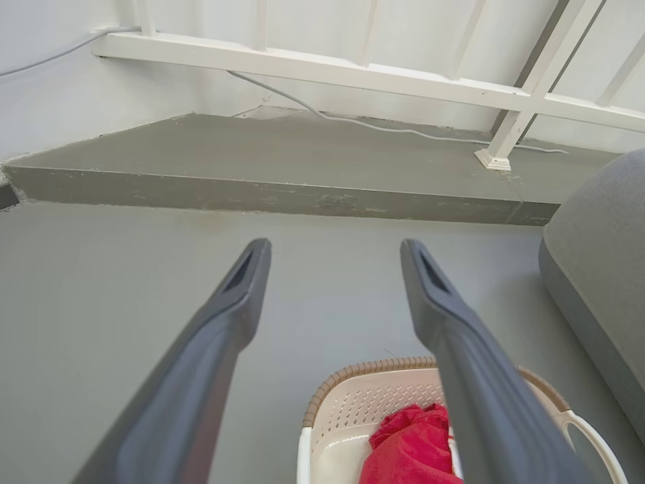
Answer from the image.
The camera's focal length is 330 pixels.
From the camera's viewpoint, is the basket @ (352, 402) closer in than the spot at (109, 180)?
yes

From where this photo was taken, how far away is the raised grey step @ (270, 191)? Roughly is fine.
Somewhere near 621 millimetres.

Checking: how far is the white railing @ (364, 70) from my camera right now? Roughly is fine.
Maybe 598 millimetres.

Is the spot at (28, 96) at a shallower depth than the spot at (504, 196)?
yes

